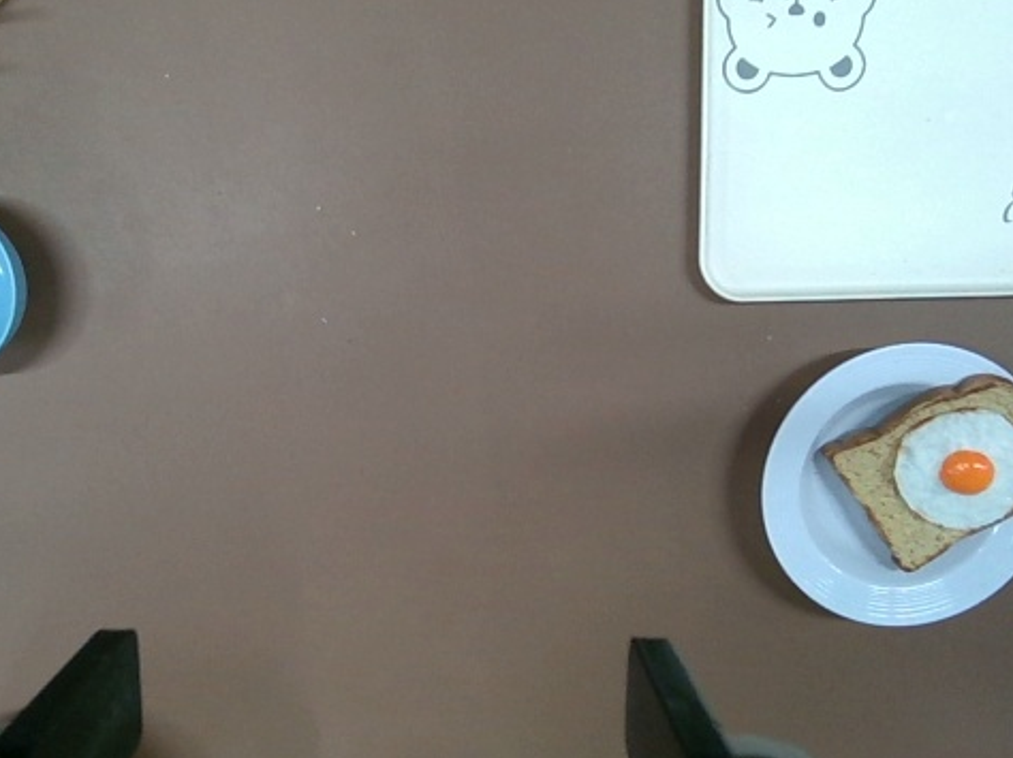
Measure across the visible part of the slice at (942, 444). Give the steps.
Actual size: about 10.1 cm
Edge pixels: (917, 400), (989, 526)
Size in pixels = sqrt((989 - 917)^2 + (526 - 400)^2) = 145 px
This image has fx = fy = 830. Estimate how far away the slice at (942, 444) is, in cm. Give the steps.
Depth = focal length * actual size / size in pixels = 830 * 10.1 / 145 = 57.8 cm
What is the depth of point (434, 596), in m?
0.671
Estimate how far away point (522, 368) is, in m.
0.644
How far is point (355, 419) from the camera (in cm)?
65.1
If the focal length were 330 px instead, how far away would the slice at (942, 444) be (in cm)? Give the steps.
Depth = focal length * actual size / size in pixels = 330 * 10.1 / 145 = 23.0 cm
